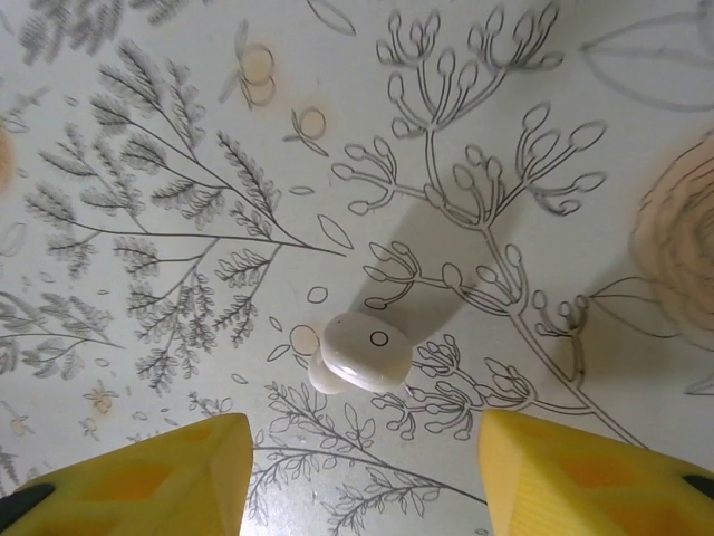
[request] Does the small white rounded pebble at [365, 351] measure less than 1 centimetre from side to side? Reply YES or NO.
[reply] NO
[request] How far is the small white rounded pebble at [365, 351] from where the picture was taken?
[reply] around 0.095 metres
